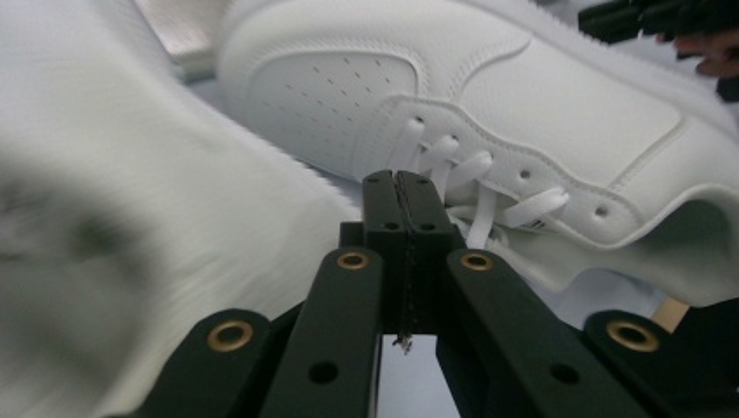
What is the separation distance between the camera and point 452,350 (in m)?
0.079

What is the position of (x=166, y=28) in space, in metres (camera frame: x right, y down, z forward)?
(-0.139, -0.125, 0.259)

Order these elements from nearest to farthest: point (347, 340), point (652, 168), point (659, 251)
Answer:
point (347, 340), point (652, 168), point (659, 251)

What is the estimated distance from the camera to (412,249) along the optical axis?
84 mm

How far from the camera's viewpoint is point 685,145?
154 millimetres

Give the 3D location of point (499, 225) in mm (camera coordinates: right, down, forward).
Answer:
(59, 8, 168)

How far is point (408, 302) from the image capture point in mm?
86

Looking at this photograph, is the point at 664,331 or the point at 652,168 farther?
the point at 652,168

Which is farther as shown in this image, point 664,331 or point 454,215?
point 454,215

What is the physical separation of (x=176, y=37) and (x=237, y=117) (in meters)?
0.128

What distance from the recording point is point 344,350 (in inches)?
2.16

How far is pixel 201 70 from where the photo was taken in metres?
0.238

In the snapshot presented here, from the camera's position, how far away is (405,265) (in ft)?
0.278

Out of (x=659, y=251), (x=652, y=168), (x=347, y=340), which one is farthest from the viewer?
(x=659, y=251)

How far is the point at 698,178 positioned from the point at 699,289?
7.0 cm

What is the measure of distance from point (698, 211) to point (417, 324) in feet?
0.573

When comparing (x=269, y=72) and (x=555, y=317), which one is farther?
(x=269, y=72)

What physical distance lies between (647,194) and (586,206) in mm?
23

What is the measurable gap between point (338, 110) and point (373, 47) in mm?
29

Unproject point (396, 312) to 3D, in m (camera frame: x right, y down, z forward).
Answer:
(0.007, 0.024, 0.086)

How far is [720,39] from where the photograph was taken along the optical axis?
0.277 metres

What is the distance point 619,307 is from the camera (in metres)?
0.204

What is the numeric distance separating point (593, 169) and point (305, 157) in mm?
127
